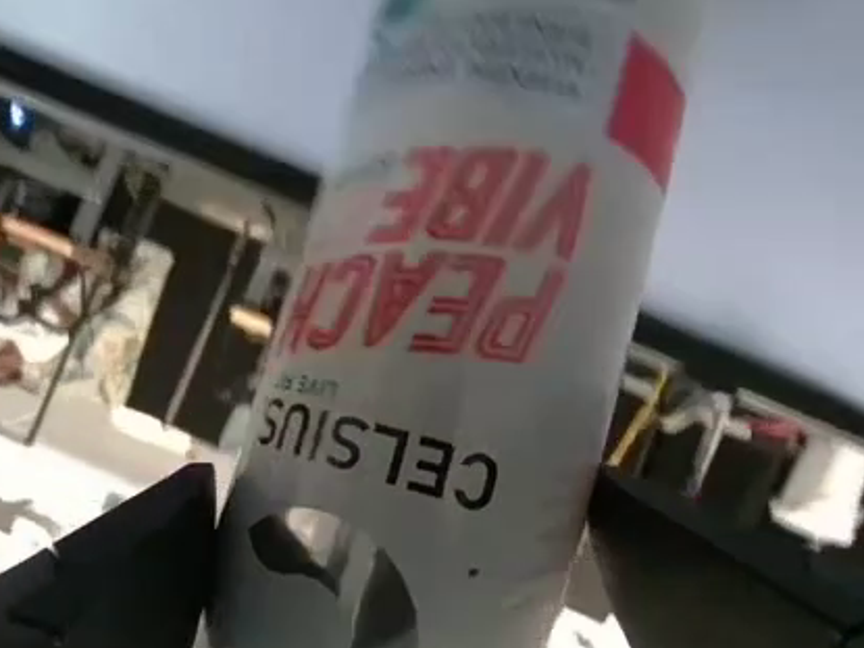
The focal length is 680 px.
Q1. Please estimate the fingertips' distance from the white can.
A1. Roughly 25 mm.

